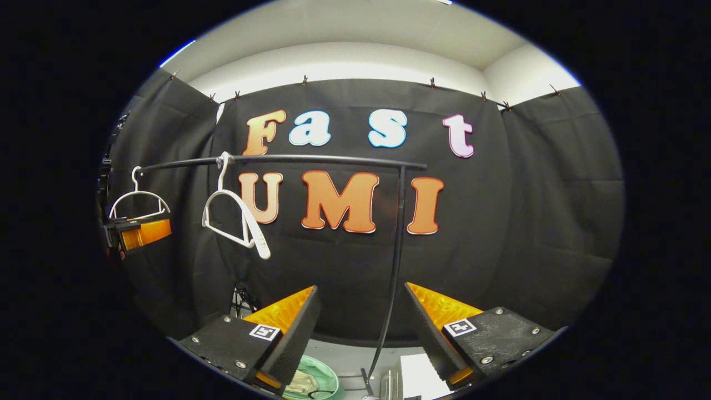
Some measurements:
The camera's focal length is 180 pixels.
> How far is the surface at (x=209, y=234) from where the picture was taken?
approx. 85.0 centimeters
> Which one is more in the foreground, the surface at (x=334, y=144) or the thin upright post at (x=397, y=244)?
the thin upright post at (x=397, y=244)
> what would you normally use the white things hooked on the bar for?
they're normally used for hanging up clothes.
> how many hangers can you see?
there are two hangers.
> What's the camera's distance to the surface at (x=490, y=155)?
approx. 80.4 centimeters
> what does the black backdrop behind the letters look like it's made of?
it looks like it's made of fabric.
